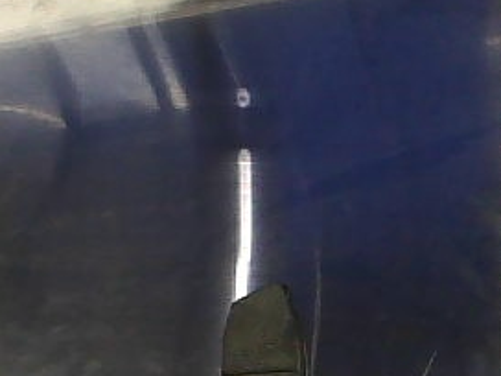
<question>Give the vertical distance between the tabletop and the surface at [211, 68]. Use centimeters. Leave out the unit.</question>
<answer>0.0</answer>
